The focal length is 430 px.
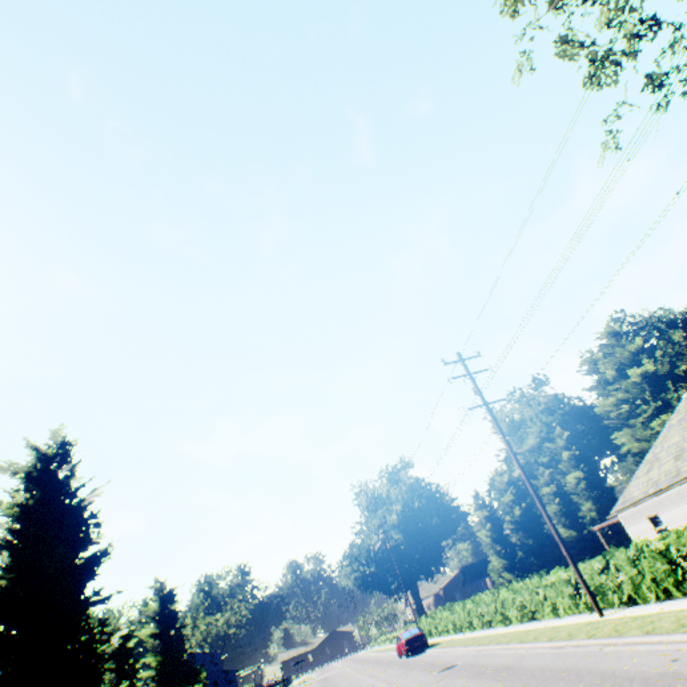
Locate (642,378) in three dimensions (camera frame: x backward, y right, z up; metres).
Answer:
(-48.18, 35.80, -4.41)

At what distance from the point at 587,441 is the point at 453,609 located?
4501 centimetres

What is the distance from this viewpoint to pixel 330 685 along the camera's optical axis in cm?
3344

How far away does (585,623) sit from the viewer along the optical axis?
1375 cm

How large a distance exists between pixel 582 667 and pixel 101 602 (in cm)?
1211

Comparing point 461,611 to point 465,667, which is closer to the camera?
point 465,667

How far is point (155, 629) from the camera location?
47101mm

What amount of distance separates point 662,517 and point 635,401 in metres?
32.3

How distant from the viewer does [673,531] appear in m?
11.5

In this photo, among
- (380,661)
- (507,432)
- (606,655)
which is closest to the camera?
(606,655)

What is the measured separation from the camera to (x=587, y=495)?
48.6 meters

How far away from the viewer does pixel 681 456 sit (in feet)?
70.5

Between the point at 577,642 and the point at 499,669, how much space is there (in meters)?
2.79

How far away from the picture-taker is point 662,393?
149 feet

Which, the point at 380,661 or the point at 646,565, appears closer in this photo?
the point at 646,565

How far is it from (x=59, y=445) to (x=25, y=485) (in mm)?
1732

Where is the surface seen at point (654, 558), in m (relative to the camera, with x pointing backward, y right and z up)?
(-12.05, 9.63, -6.68)

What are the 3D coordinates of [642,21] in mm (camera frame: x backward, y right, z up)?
(-13824, 9668, 10231)

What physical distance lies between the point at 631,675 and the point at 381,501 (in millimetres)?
57953

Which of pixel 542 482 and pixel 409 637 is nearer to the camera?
pixel 409 637

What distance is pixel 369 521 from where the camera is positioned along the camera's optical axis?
66.7 m

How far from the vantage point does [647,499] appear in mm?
22385

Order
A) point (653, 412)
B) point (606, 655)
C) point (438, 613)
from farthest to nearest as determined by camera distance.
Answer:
point (653, 412)
point (438, 613)
point (606, 655)
